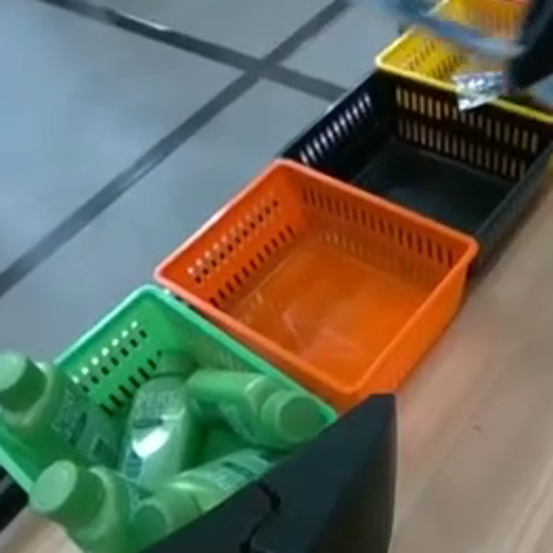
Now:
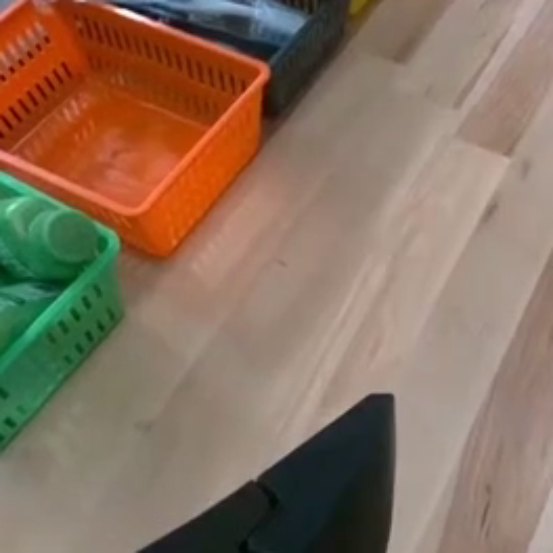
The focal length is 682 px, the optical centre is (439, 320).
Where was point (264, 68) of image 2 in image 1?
[472, 242]
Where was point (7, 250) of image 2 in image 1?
[240, 420]
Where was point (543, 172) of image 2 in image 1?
out of view
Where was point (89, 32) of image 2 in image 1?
[312, 200]
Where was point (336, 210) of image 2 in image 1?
[533, 376]
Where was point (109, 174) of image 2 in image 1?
[323, 331]
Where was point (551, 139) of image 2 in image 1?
out of view
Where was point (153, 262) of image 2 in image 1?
hidden
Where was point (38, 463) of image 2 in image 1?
out of view
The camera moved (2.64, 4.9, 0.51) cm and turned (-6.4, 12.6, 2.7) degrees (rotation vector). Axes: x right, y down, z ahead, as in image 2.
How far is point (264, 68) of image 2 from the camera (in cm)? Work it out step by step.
Match in image 1: (472, 242)
Lens distortion: small
Without the rotation = (472, 242) rotated by (6.4, -12.6, -2.7) degrees = (314, 164)
Disparity in y = 164 - 68 = 96 px
Pixels from centre = 164 - 320 = -156 px
Depth = (focal length * move down - pixels from centre * move ahead) / disparity = (682 * 4.9 - (-156) * 0.51) / 96 = (3341.8 - (-79.56)) / 96 = 3421.36 / 96 = 35.6 cm
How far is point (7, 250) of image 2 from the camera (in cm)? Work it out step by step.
Match in image 1: (240, 420)
Lens distortion: too large to triangulate
Depth by eye: about 29.0 cm
